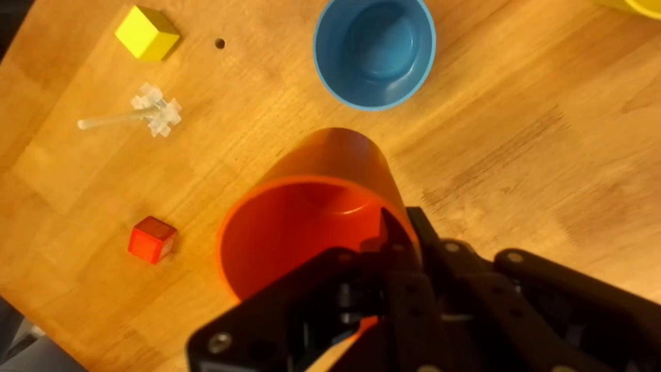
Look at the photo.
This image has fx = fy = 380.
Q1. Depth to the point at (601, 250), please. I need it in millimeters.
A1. 345

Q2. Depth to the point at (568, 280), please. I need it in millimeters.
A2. 109

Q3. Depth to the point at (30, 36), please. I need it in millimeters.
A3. 379

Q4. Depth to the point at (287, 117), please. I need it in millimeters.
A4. 357

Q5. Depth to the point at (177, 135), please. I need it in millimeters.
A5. 389

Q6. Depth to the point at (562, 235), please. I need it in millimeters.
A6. 347

